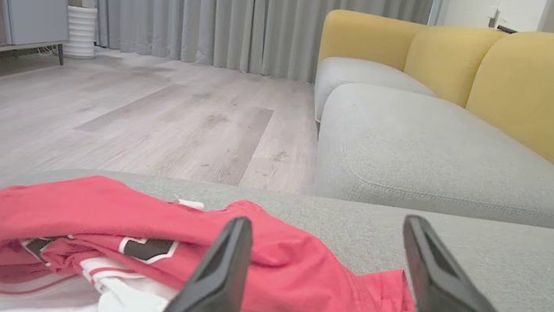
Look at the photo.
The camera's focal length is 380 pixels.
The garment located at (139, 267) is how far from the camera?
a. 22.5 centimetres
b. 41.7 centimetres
a
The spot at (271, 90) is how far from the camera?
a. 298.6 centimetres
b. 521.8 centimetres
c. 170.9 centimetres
a
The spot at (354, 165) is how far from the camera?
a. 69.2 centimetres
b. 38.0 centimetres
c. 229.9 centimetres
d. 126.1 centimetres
a
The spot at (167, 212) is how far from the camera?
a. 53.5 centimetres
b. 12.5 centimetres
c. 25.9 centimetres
c
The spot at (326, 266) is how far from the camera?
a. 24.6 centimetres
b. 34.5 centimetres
a
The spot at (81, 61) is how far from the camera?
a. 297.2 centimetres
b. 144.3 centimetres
a
